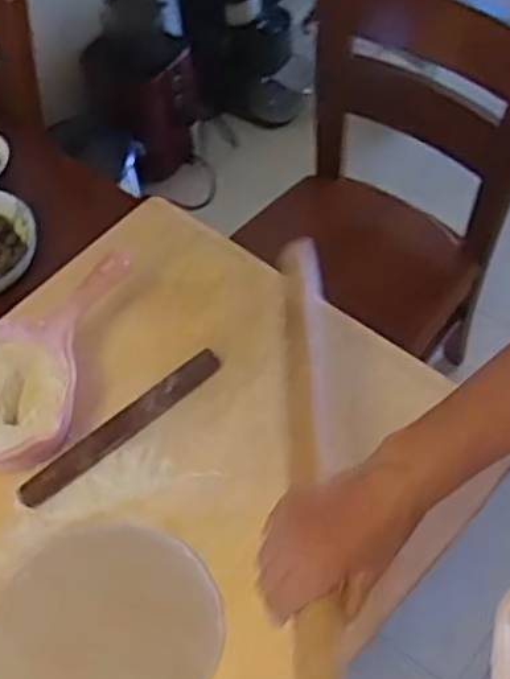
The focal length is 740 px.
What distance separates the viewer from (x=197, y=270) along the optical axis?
0.899 metres

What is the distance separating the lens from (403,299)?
161.8cm

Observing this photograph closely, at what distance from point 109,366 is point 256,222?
79.7cm

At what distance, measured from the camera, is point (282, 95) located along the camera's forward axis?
2.209m

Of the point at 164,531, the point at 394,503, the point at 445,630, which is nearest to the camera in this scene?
the point at 394,503

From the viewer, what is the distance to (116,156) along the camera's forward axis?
6.187 feet

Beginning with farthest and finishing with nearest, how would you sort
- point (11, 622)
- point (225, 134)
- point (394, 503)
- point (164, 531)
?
point (225, 134)
point (164, 531)
point (11, 622)
point (394, 503)

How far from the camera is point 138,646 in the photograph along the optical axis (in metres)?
0.642

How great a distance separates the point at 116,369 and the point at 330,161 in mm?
844

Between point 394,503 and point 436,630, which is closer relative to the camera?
point 394,503

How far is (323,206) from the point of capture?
62.32 inches

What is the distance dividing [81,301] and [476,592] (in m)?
0.987

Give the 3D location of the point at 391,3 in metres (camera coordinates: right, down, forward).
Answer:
(0.218, -0.529, 1.293)

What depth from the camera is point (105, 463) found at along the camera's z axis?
757 millimetres

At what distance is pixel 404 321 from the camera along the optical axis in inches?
63.67

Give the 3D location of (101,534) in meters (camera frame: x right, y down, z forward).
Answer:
(-0.153, 0.193, 0.713)

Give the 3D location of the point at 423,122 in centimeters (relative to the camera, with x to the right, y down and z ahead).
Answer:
(29.9, -37.8, 140.3)

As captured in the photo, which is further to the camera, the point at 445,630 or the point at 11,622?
the point at 445,630

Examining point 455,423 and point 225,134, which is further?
point 225,134

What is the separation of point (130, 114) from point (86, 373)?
115.6 centimetres

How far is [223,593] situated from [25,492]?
0.737ft

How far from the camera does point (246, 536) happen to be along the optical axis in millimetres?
710

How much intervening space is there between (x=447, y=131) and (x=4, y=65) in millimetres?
761
